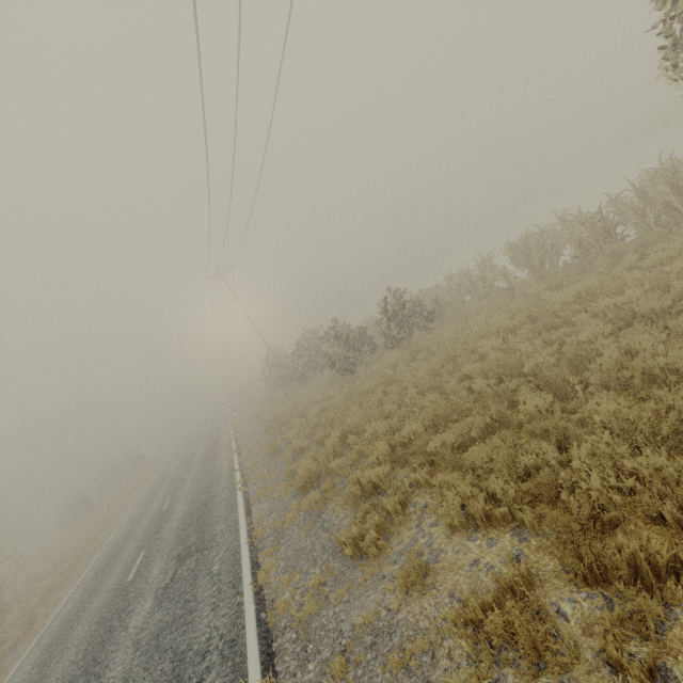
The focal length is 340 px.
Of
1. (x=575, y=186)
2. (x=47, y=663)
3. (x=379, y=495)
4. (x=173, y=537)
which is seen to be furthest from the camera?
(x=575, y=186)

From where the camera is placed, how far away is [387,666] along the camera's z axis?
3594 millimetres

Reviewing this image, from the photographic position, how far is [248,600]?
5883mm

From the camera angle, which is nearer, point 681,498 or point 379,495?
point 681,498

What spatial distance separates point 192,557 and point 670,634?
9.39 meters

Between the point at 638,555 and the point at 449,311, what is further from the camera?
the point at 449,311

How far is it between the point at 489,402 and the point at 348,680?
14.9ft

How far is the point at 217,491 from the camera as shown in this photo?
12977 millimetres

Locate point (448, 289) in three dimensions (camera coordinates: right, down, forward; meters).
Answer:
(5.29, -2.55, 16.83)

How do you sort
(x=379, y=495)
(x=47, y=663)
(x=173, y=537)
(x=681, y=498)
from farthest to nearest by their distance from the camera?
(x=173, y=537), (x=47, y=663), (x=379, y=495), (x=681, y=498)

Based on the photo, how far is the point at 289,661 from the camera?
14.5 ft

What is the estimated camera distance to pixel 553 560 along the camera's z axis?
364cm

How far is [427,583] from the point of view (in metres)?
4.27

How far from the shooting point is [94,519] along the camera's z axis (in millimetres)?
26484

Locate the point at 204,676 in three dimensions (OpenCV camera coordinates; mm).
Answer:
(-1945, 4745, 4844)

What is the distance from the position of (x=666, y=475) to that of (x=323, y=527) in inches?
215

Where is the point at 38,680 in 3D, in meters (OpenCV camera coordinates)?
(-6.86, 7.68, 7.74)

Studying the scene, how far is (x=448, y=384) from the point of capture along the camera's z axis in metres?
8.84

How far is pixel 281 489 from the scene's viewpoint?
31.5 ft

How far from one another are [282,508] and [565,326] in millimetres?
8275

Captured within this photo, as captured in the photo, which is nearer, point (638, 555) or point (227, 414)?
point (638, 555)

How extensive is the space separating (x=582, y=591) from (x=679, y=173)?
10.2 m
